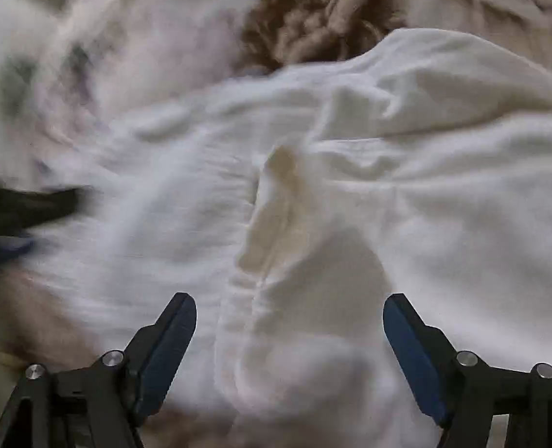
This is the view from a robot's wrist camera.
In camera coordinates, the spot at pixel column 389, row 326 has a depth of 3.9 in.
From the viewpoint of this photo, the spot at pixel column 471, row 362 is 2.4 in away.
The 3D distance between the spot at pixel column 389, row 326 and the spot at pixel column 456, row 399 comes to 1.8 in.
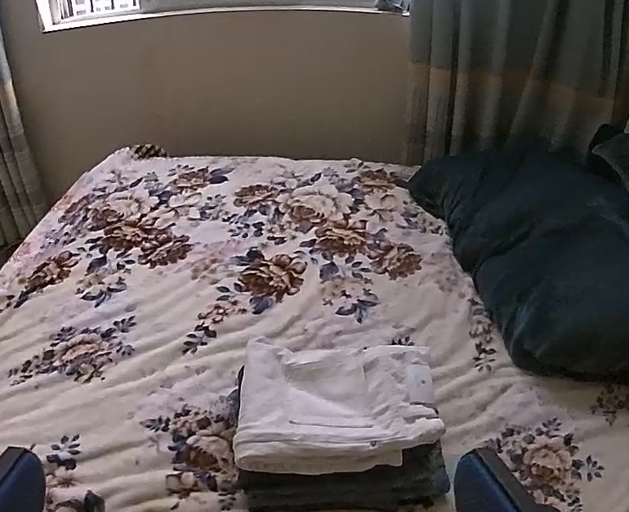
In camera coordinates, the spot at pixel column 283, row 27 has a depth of 61.1 in.
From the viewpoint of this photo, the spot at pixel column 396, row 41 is 61.3 in away.
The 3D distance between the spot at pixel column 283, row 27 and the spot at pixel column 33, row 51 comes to 38.3 in.
